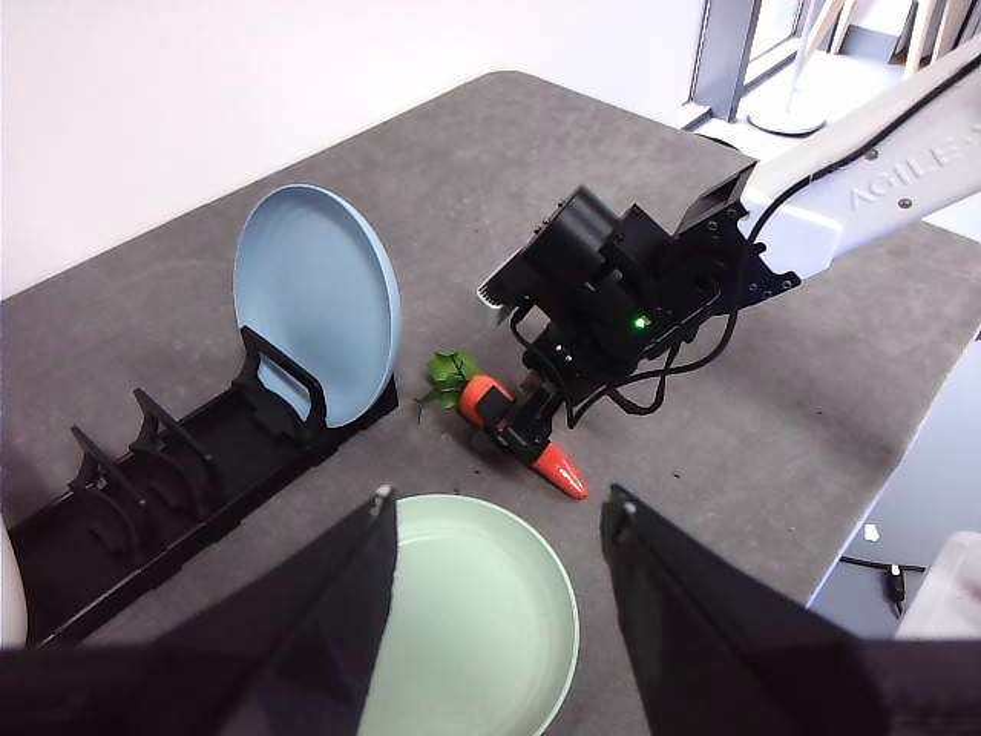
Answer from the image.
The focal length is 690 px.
<question>How much more must the gripper move forward for its fingers to be level with the green plate @ (479,652)? Round it.</question>
<answer>26 centimetres</answer>
<question>What is the vertical displacement of the green plate @ (479,652) from the gripper axis in the gripper frame? Round it.</question>
<answer>27 centimetres down</answer>
<question>Gripper needs to go left or right to reach the green plate @ (479,652)?</question>
<answer>Left</answer>
